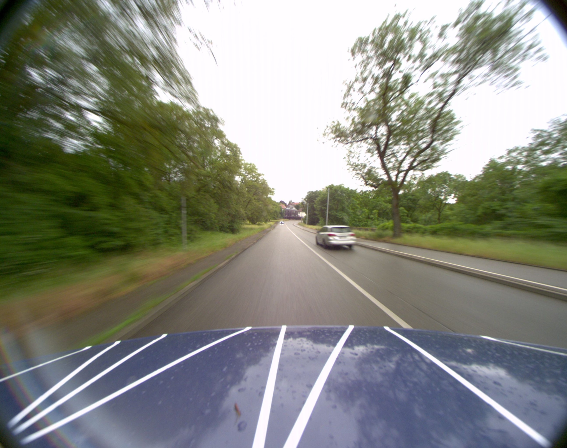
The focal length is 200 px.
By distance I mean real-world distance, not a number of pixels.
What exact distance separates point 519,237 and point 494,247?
5014 millimetres

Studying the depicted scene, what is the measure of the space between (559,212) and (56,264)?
80.9 ft

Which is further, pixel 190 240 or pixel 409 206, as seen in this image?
pixel 409 206

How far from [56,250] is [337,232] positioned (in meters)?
10.3

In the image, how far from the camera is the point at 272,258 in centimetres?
972

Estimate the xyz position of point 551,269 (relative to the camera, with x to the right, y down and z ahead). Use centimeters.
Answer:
(831, 134, 620)

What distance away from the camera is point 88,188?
6.81 m

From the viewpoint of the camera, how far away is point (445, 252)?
10.2 meters

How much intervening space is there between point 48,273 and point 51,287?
0.86 m

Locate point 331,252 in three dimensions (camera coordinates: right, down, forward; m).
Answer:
(2.59, 1.48, 11.08)

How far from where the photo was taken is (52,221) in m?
5.46

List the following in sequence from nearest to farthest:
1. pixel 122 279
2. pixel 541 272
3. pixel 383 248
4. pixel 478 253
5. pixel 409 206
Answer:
pixel 122 279 → pixel 541 272 → pixel 478 253 → pixel 383 248 → pixel 409 206

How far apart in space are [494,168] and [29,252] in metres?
43.1

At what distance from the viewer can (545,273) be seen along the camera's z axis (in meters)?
6.17

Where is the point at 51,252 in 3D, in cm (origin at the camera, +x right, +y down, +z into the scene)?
(-607, 69, 518)

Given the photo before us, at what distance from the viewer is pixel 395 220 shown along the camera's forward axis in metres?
15.5

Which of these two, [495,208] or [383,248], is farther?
[495,208]

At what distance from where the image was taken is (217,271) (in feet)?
22.2

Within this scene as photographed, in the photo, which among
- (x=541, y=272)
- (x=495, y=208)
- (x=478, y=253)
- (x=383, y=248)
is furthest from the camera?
(x=495, y=208)

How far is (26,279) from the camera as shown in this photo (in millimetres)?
4309

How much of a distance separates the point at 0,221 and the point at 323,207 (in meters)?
40.0

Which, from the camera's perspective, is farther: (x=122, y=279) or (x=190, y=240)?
(x=190, y=240)

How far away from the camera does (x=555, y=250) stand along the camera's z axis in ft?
26.7
